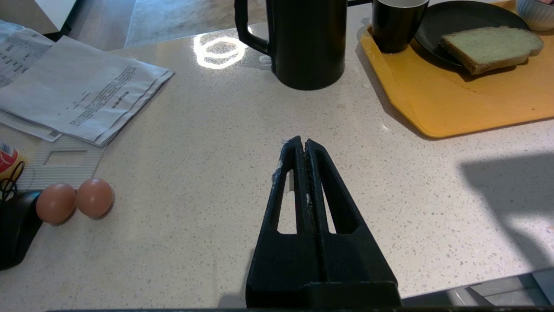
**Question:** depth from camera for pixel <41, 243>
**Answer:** 420 millimetres

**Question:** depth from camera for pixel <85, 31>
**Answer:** 2372 millimetres

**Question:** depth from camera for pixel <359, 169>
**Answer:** 415 millimetres

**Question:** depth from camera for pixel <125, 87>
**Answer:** 584 millimetres

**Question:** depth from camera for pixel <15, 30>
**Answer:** 662 millimetres

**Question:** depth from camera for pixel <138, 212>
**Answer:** 426 millimetres

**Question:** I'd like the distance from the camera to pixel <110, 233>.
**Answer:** 414 millimetres

